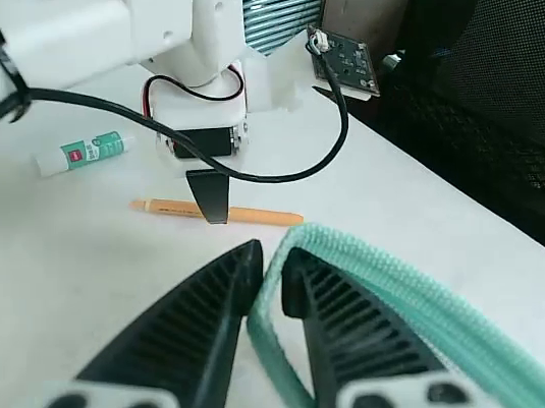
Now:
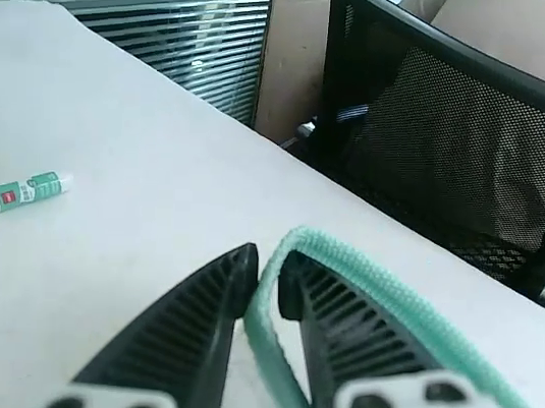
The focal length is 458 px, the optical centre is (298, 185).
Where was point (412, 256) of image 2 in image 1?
[468, 226]
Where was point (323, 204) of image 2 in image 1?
[378, 168]
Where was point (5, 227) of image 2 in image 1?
[73, 185]
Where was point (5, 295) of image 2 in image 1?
[75, 251]
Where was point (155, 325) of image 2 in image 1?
on the gripper
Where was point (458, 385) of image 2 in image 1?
on the gripper
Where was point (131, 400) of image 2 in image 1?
on the gripper
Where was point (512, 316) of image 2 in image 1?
out of view
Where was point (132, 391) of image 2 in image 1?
on the gripper
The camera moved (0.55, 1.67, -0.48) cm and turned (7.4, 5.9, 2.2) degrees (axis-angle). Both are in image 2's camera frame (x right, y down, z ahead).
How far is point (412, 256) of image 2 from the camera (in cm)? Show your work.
Match in image 1: (468, 226)
Lens distortion: small
Corrected for the turn = (468, 226) rotated by (-7.4, -5.9, -2.2) degrees = (421, 279)
Parallax in y = 279 - 256 = 23 px
Pixels from centre = 279 - 185 = 94 px
Depth = (focal length × move down - pixels from centre × move ahead) / parallax = (458 × 1.67 - 94 × (-0.48)) / 23 = (764.86 - (-45.12)) / 23 = 809.98 / 23 = 35.2 cm
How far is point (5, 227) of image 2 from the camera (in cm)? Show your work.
Match in image 1: (73, 185)
Lens distortion: small
Corrected for the turn = (73, 185) rotated by (-7.4, -5.9, -2.2) degrees = (10, 257)
Parallax in y = 257 - 227 = 30 px
Pixels from centre = 257 - 185 = 72 px
Depth = (focal length × move down - pixels from centre × move ahead) / parallax = (458 × 1.67 - 72 × (-0.48)) / 30 = (764.86 - (-34.56)) / 30 = 799.42 / 30 = 26.6 cm
